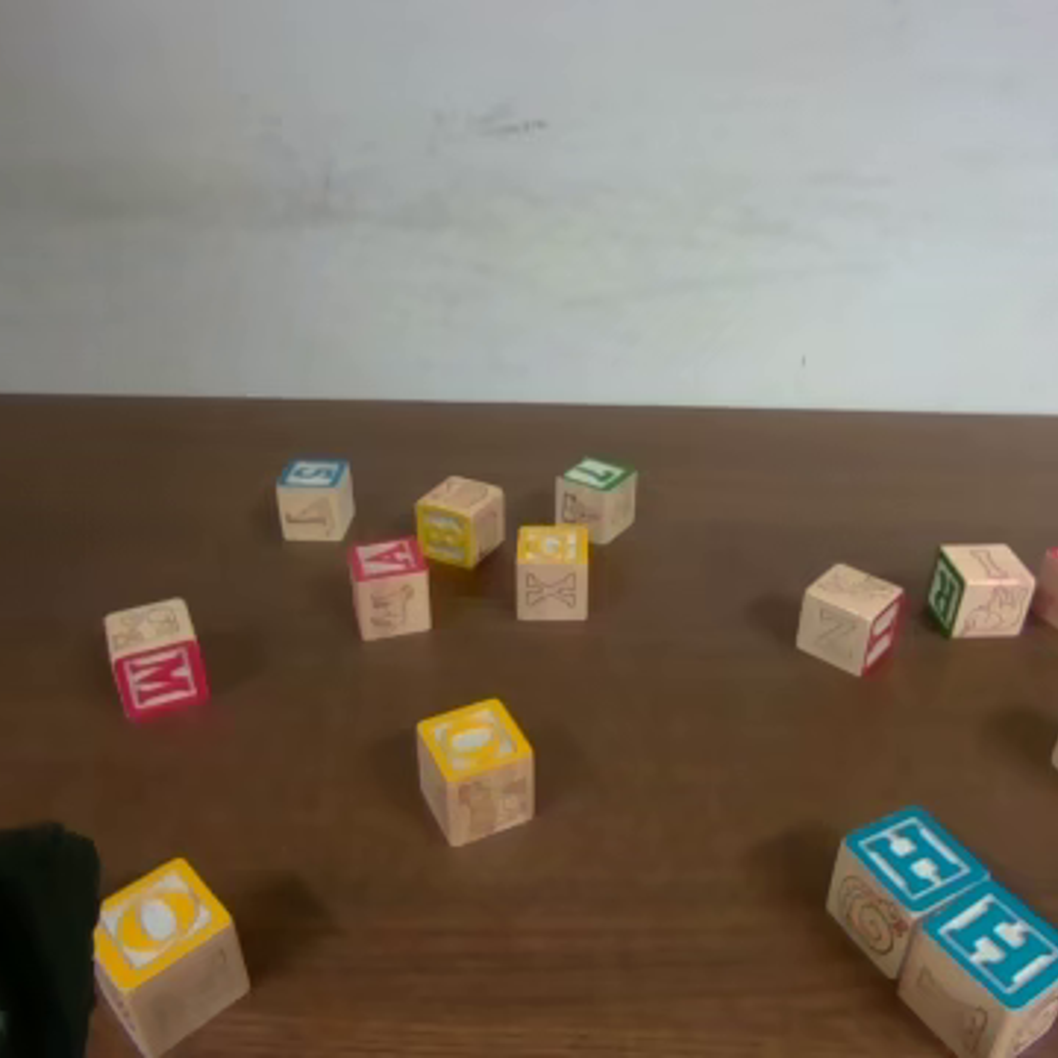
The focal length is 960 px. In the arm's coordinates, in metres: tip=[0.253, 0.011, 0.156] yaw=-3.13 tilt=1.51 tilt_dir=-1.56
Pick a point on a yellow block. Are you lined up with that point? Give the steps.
Yellow block: at (477, 739)
Spot straight below the gripper: below the image
Gap right in the image ~ -0.026 m
Gap up in the image ~ 0.171 m
Image right, in the arm's axes = (cos(yaw), sin(yaw)) = (cos(-3.13), sin(-3.13)) = (-1.000, -0.012)
Image up, in the arm's axes = (-sin(yaw), cos(yaw)) = (0.012, -1.000)
Move = gap right * image right + gap up * image up = -0.026 * (-1.000, -0.012) + 0.171 * (0.012, -1.000) = (0.028, -0.171) m
Target = tip + move = (0.253, 0.011) + (0.028, -0.171) = (0.281, -0.160) m
Length of the move = sqrt(0.028**2 + (-0.171)**2) = 0.173 m
Lined up (within 0.02 m)? 0.173 >= 0.02, so no
